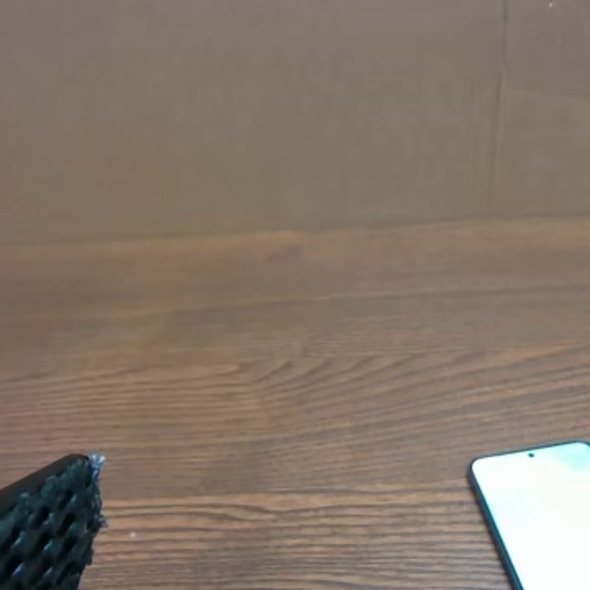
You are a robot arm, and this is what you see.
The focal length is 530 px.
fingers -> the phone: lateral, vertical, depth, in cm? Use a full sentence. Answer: To land the fingertips on the phone, translate the gripper 10.7 cm right, 14.9 cm down and 11.0 cm forward.
